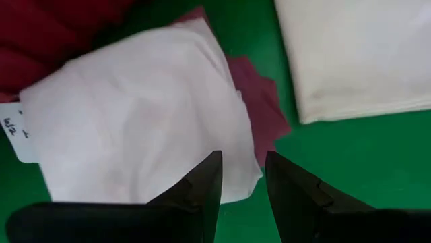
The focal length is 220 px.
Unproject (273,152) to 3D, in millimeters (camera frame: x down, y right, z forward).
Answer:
(14, 27, 103)

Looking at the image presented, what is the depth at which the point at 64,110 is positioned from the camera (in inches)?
5.08

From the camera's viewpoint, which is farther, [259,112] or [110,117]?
[259,112]

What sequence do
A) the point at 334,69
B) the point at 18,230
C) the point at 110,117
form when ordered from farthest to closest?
the point at 334,69, the point at 110,117, the point at 18,230

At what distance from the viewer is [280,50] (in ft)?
0.554

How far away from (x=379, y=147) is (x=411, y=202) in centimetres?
4.3

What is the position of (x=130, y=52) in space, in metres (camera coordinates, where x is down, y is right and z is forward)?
(-0.043, -0.053, 0.132)

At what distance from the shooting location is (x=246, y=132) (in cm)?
13.8

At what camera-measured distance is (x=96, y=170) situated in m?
0.127

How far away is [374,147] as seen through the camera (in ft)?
0.518

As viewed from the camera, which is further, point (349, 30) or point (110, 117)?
point (349, 30)

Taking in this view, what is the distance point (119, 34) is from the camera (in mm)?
180

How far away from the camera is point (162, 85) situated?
0.430 ft

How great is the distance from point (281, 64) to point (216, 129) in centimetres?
7.7

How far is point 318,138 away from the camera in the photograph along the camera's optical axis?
0.527 feet

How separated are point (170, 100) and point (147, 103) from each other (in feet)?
0.046

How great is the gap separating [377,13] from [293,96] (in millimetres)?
90

